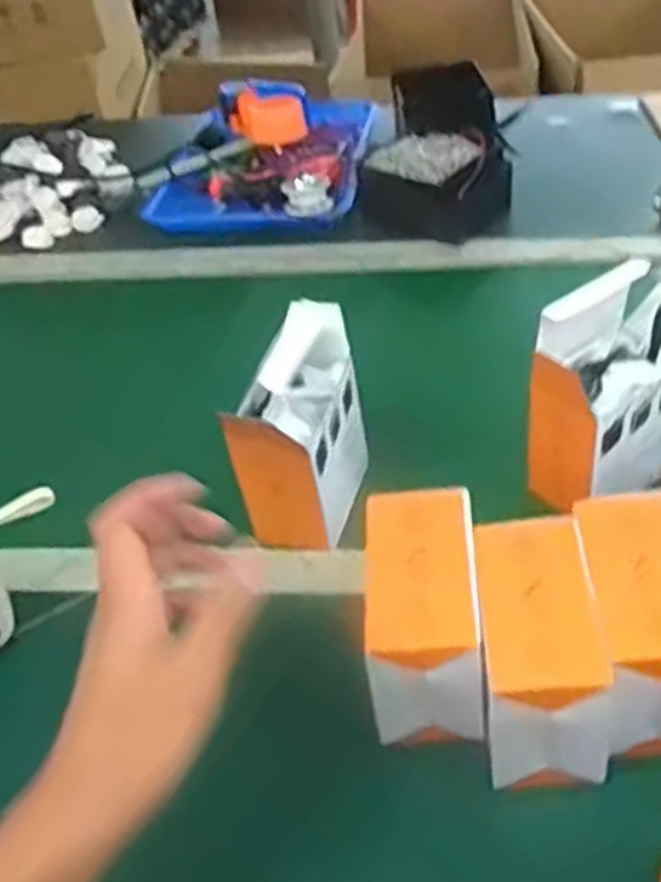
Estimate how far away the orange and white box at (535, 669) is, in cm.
51.1
